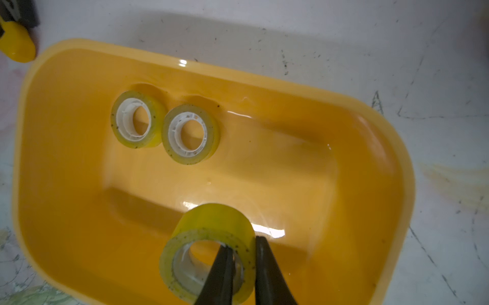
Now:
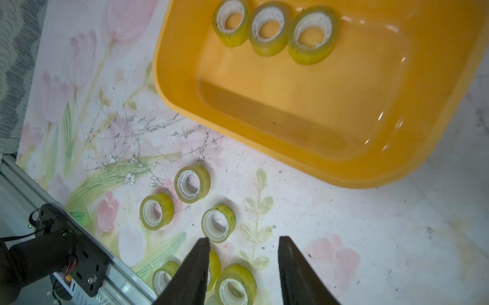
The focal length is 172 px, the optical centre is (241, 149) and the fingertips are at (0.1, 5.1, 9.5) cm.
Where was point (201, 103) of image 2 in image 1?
[117, 222]
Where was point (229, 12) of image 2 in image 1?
[133, 106]
